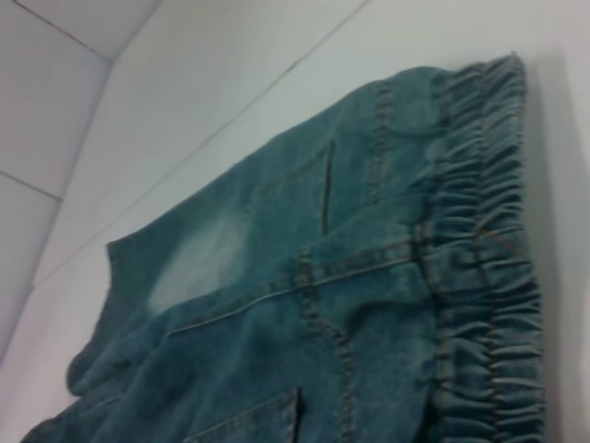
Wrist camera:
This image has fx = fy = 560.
**Question:** How far back from the lens is the spot at pixel (427, 236)? Use mm.
**Answer:** 248

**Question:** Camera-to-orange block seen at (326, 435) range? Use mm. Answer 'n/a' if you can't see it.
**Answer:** n/a

**Question:** Where in the image can you see the waist? Answer 'n/a' if you can't see it.
**Answer:** (484, 268)

**Question:** Can you tell if the spot at pixel (529, 420) is more than 490 mm away from the camera? Answer yes or no.
**Answer:** No

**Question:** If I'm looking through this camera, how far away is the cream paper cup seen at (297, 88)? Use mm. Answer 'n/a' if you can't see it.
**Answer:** n/a

